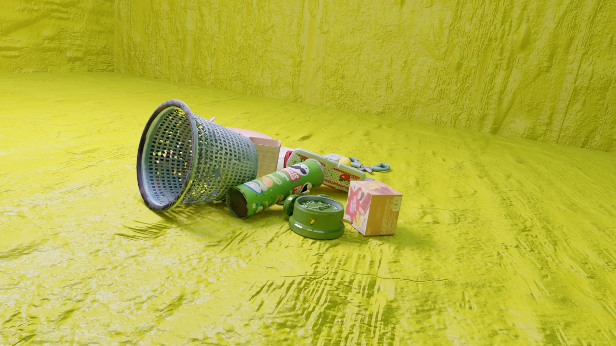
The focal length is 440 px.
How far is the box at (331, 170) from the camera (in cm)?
115.2
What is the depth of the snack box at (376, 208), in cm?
94.5
